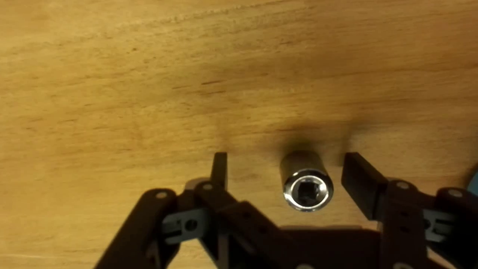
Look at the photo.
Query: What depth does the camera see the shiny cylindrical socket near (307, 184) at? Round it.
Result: It's 15 centimetres away.
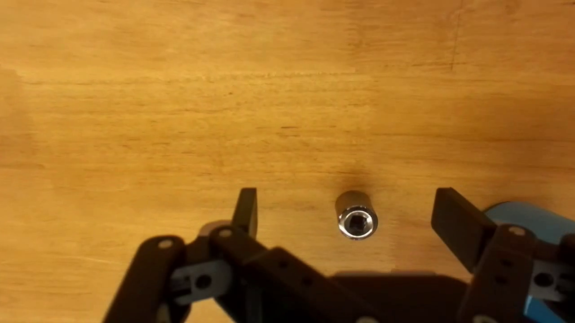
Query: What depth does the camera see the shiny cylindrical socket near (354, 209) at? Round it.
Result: It's 22 centimetres away.
